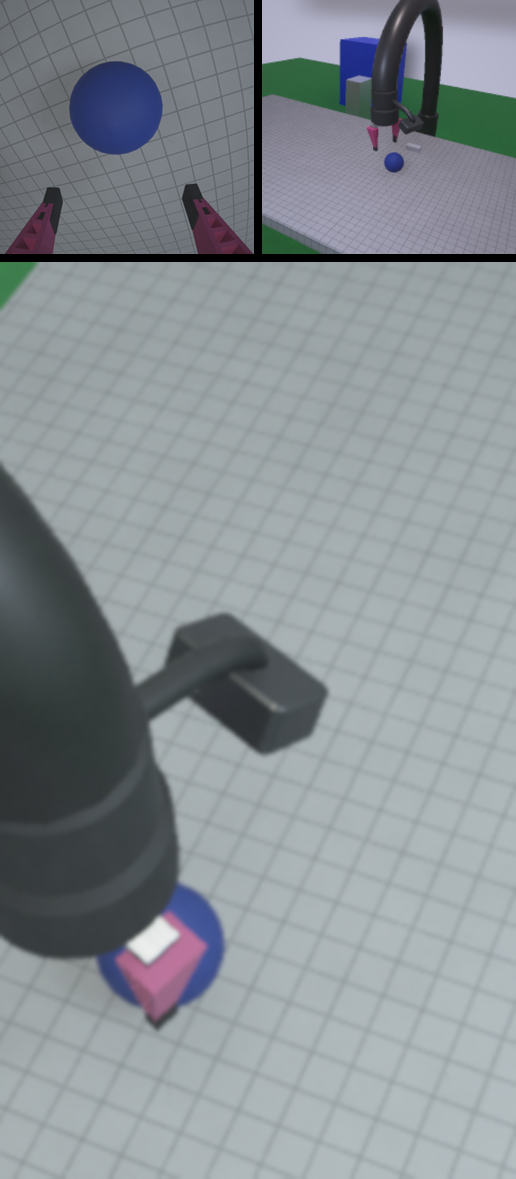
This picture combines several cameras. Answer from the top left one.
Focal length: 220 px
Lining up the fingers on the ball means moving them 0.1 inches to the left and 1.7 inches up.
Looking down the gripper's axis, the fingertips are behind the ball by 0.6 inches.
